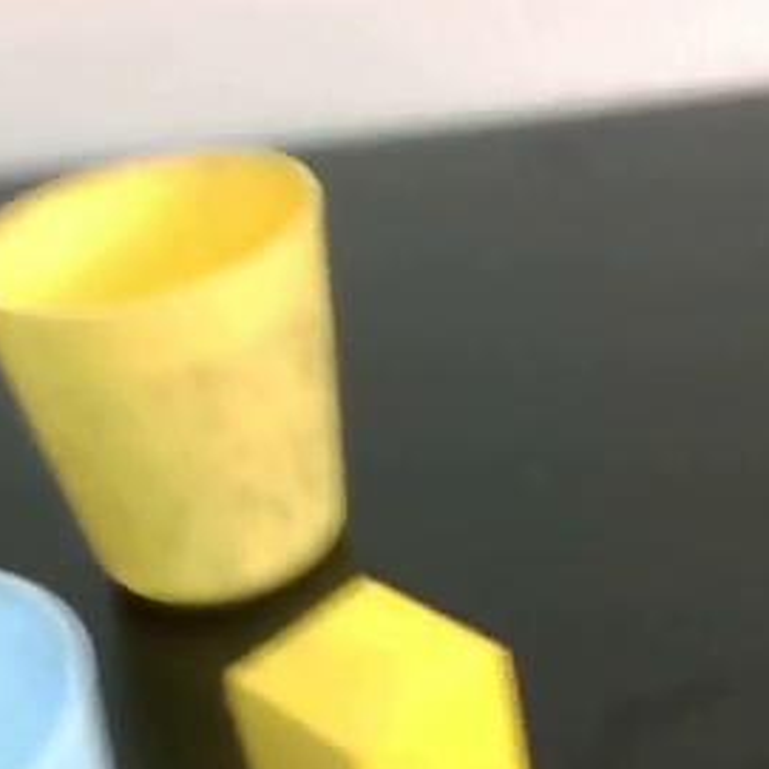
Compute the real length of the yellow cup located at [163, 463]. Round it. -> 0.10 metres
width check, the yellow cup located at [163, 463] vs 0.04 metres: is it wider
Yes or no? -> yes
